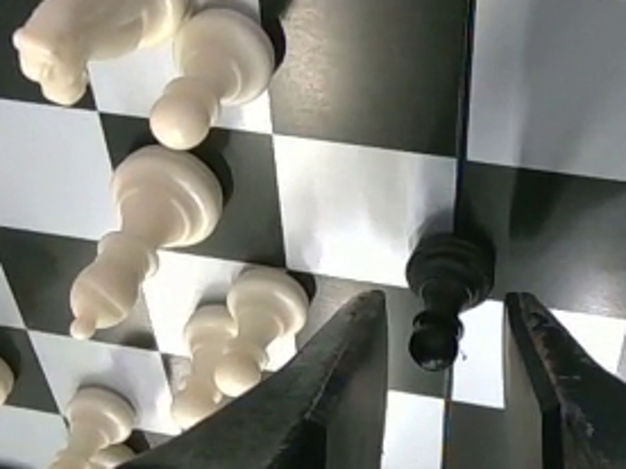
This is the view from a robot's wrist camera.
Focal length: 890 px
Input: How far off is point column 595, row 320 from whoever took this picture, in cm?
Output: ~16.0 centimeters
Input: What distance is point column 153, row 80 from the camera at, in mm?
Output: ~152 millimeters
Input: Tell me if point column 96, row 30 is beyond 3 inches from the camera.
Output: Yes
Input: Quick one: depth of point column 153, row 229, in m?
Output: ~0.154 meters
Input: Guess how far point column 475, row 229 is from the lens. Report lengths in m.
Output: ~0.153 meters
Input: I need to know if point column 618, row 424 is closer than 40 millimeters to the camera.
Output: No
